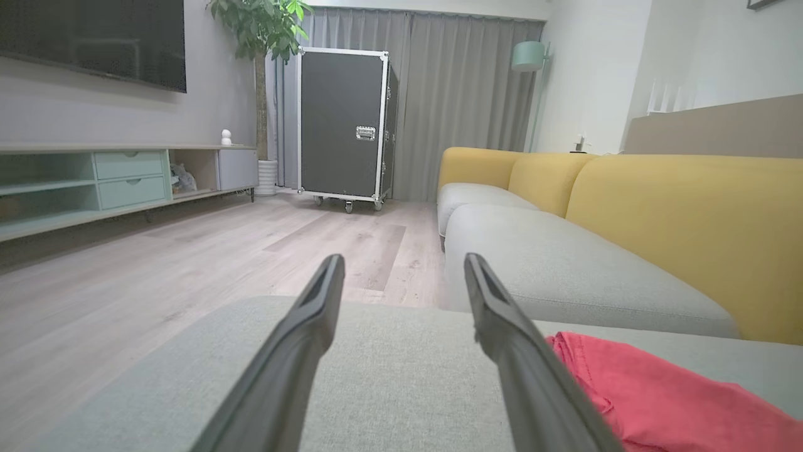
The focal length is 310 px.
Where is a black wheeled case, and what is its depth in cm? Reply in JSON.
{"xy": [341, 122], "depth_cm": 249.1}
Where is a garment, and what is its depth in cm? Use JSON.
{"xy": [659, 395], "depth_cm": 23.3}
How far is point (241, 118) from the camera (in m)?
3.010
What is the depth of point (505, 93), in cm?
336.5
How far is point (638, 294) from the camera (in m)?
0.637
